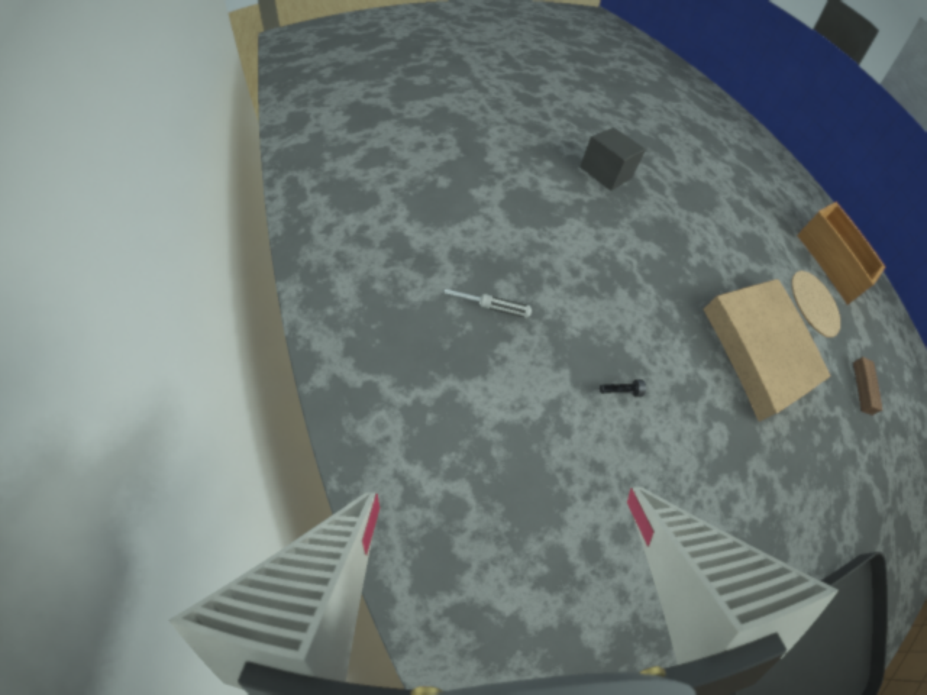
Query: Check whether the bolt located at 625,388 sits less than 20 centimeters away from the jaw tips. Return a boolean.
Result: false
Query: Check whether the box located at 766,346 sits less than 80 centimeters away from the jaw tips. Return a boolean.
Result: true
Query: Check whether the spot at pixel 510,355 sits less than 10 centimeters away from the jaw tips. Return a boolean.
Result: false
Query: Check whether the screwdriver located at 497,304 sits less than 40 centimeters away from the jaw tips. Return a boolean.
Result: true
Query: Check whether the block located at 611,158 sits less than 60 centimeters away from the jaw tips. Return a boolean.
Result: true
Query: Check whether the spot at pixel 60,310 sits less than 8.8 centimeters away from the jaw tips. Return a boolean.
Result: false
